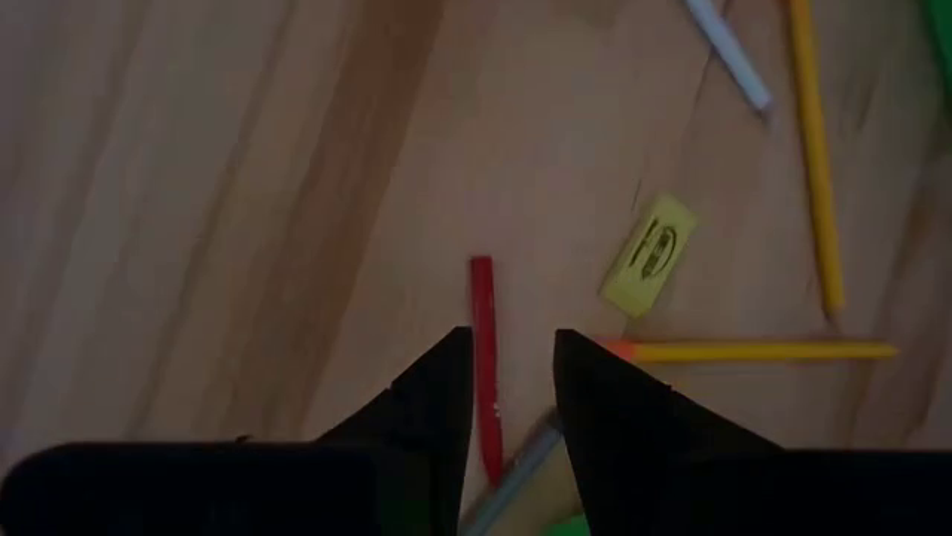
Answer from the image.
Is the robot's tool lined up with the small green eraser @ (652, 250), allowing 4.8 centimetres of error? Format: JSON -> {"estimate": false}
